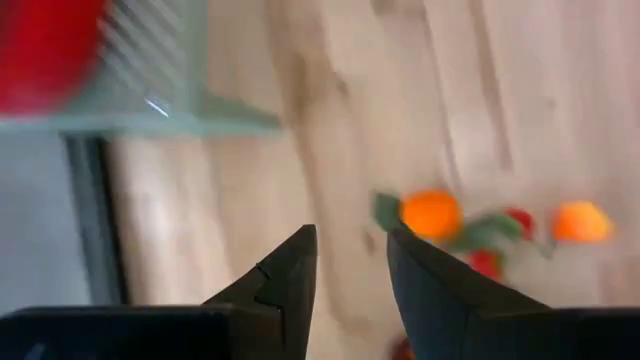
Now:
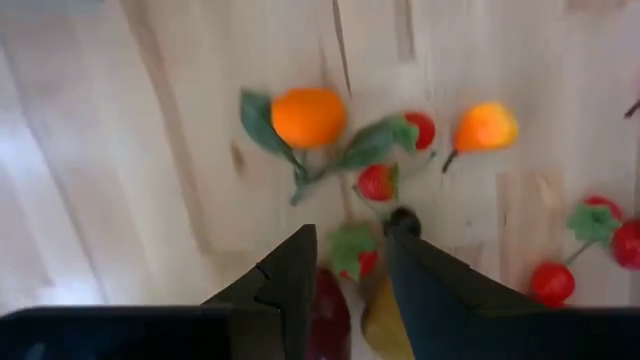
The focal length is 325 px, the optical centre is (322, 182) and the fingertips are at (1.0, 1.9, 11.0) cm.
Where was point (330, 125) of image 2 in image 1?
[447, 220]
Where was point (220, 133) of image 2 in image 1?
[353, 218]
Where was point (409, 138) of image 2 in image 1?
[514, 232]
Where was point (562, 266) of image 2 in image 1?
out of view
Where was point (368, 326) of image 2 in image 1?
out of view
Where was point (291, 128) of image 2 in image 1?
[416, 222]
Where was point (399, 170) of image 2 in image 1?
[505, 256]
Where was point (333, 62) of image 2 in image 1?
[446, 172]
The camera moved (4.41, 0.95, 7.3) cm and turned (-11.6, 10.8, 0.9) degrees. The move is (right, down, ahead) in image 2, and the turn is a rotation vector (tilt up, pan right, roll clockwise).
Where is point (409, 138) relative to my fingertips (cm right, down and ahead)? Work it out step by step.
In image 1: (514, 232)
Lens distortion: small
Without the rotation = (514, 232) rotated by (11.6, -10.8, -0.9) degrees = (438, 162)
Shift in x = 438 − 409 = 29 px
Pixels from centre = 438 − 322 = 116 px
Depth = (focal length × move right − pixels from centre × move ahead) / shift = (325 × 4.41 − 116 × 7.3) / 29 = (1433.25 − 846.8) / 29 = 586.45 / 29 = 20.2 cm
Right of the camera = (x − centre x) × depth / focal length = (409 − 322) × 20.2 / 325 = 5.4 cm
Down from the camera = (y − centre y) × depth / focal length = (138 − 182) × 20.2 / 325 = -2.7 cm
Offset = (right, down, depth) − fingertips = (5.4, -2.7, 20.2) − (1.0, 1.9, 11.0) = (4.4, -4.6, 9.2) cm
If I closed now, would that point be between the fingertips? no
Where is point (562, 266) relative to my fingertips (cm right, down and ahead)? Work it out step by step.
In image 1: out of view, so can't triangulate
Depth ≈ 21.5 cm
Right of the camera ≈ 16.1 cm
Down from the camera ≈ 5.6 cm
Offset = (right, down, depth) − fingertips = (16.1, 5.6, 21.5) − (1.0, 1.9, 11.0) = (15.1, 3.7, 10.5) cm
If I closed now, would that point be between the fingertips? no
